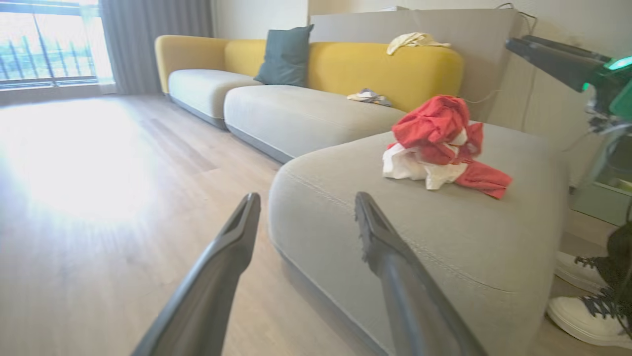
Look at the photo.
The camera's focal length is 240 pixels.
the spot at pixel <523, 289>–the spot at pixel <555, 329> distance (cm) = 57.0
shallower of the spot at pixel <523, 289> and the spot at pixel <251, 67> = spot at pixel <523, 289>
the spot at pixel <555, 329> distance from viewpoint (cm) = 62.8
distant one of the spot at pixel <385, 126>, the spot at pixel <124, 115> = spot at pixel <124, 115>
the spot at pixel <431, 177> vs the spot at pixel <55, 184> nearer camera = spot at pixel <431, 177>
